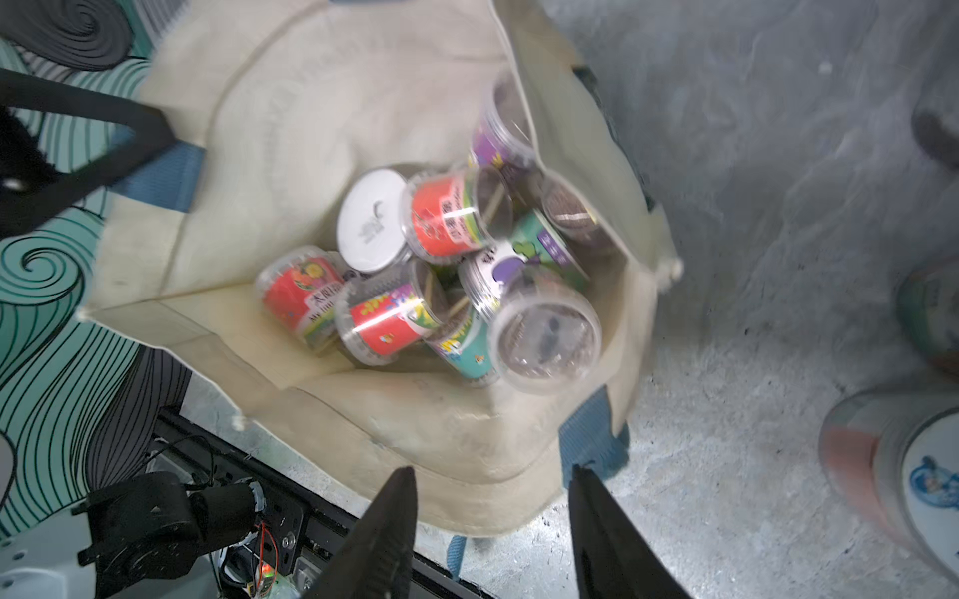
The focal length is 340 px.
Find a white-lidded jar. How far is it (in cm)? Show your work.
Location: (371, 219)
Endpoints: (370, 273), (372, 170)
Span in pixels = √((372 - 370)² + (273 - 170)²) = 103 px
True span ≈ 8.1 cm
Distance from the camera = focal length × true span / span in pixels = 340 × 8.1 / 103 = 26.7 cm
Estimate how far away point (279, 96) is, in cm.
22.0
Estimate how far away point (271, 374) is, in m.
0.22
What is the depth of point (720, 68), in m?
0.31
